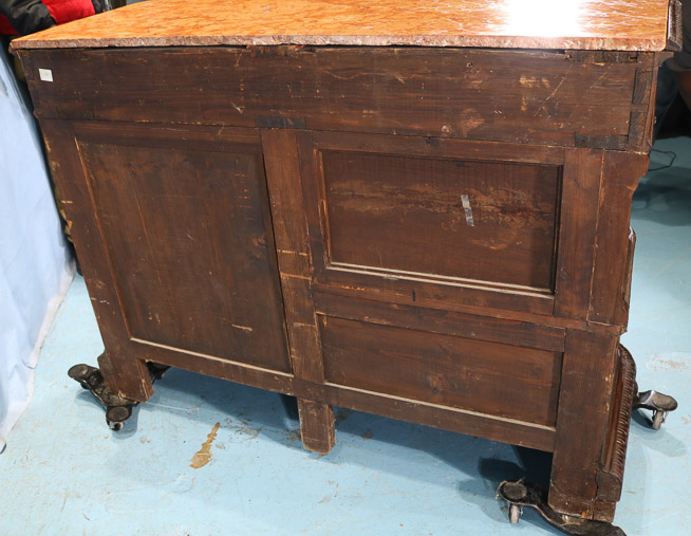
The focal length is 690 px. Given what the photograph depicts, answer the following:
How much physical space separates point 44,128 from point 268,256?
2.11 ft

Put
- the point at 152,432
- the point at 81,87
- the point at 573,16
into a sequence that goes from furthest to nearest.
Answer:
the point at 152,432 → the point at 81,87 → the point at 573,16

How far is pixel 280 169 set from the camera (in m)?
1.48

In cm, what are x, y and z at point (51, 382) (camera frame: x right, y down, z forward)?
(-92, 36, 217)

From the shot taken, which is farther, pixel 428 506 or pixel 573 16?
pixel 428 506

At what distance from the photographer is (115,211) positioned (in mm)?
1752

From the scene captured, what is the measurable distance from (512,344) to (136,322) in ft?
3.42

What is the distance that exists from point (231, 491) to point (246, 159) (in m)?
0.83

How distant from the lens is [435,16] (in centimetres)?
141

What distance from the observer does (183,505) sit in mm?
1704

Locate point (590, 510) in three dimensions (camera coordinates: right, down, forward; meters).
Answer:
(0.55, 0.54, 1.55)

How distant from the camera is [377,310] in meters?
1.56

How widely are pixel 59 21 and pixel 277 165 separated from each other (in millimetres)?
1408

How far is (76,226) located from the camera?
5.95ft

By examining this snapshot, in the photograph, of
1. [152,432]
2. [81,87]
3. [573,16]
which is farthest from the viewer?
[152,432]

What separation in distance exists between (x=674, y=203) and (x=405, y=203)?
2.04 metres

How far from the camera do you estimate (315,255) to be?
156 cm

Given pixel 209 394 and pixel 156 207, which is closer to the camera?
pixel 156 207

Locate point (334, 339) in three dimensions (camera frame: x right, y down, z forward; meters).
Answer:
(-0.03, 0.17, 1.66)

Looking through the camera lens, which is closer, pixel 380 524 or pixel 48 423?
pixel 380 524

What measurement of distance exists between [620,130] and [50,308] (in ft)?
6.63

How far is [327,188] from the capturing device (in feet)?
4.86

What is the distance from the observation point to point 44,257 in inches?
97.4
